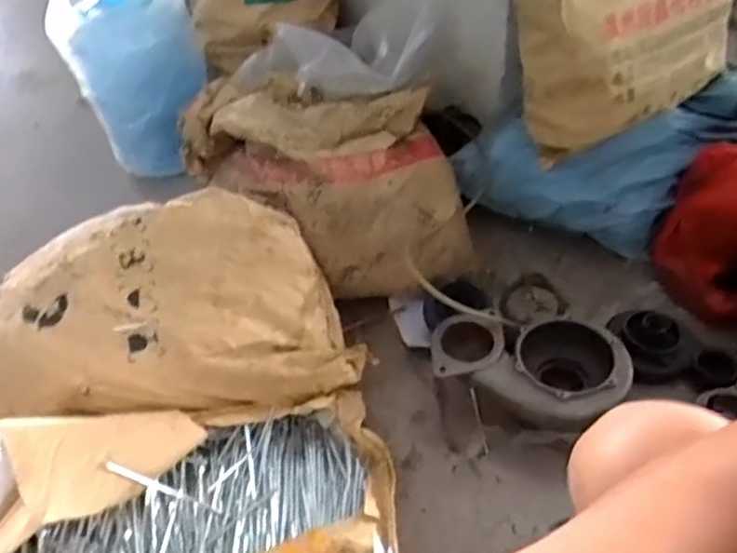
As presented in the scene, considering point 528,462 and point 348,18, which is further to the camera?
point 348,18

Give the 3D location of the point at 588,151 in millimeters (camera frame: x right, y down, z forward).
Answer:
(376, -214, 1110)

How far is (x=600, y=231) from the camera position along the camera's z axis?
1.148 metres

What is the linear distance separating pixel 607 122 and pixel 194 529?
0.889 metres

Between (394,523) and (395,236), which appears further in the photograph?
(395,236)

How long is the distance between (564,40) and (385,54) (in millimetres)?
389

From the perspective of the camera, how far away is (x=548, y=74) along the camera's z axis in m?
1.095

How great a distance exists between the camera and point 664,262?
105.3cm

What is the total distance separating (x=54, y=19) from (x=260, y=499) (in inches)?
41.39

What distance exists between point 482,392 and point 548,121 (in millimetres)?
474

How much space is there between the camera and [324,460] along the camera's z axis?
0.957 m

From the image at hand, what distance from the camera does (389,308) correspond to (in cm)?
114.9

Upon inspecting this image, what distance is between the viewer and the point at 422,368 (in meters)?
1.077

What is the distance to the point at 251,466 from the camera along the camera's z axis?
36.49 inches

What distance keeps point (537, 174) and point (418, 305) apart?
315 mm

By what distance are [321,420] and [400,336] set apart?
21.7 centimetres

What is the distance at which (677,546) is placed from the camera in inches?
10.59

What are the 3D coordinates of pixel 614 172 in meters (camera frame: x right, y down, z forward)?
(0.418, -0.176, 1.102)

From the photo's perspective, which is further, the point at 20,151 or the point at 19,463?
the point at 20,151

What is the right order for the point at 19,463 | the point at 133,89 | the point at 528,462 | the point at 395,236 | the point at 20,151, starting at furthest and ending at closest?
the point at 20,151 → the point at 133,89 → the point at 395,236 → the point at 528,462 → the point at 19,463

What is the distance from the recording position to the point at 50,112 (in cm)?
173.6

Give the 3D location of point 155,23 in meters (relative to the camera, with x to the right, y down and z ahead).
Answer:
(-0.422, -0.501, 1.288)

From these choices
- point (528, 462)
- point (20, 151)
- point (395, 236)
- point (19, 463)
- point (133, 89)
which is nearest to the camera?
point (19, 463)
